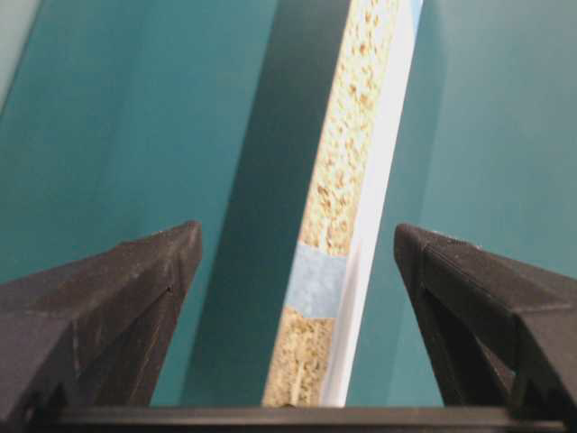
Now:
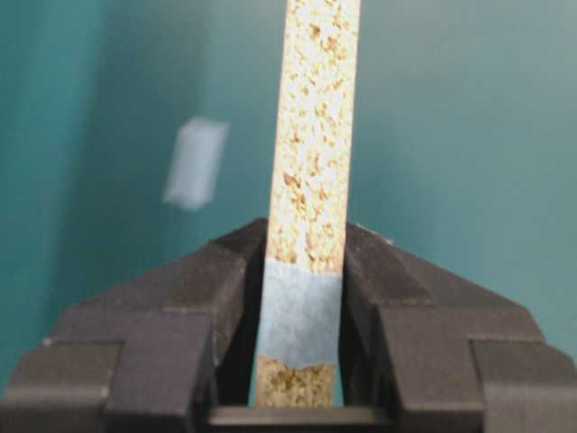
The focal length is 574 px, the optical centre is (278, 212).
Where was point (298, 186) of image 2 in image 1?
moved
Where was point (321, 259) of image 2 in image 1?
moved
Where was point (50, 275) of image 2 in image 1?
[232, 159]
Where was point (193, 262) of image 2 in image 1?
on the gripper
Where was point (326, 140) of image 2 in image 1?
moved
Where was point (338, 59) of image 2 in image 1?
moved
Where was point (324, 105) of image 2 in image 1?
moved
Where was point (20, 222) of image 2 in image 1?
[199, 103]
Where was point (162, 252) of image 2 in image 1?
hidden
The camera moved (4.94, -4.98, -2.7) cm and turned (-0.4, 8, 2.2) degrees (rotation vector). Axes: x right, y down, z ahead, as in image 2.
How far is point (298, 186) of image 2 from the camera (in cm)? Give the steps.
In image 1: it moved, so can't triangulate
Depth by eye: about 11.7 cm
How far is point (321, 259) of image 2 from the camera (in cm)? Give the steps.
In image 1: it moved, so can't triangulate
Depth by eye: about 11.5 cm
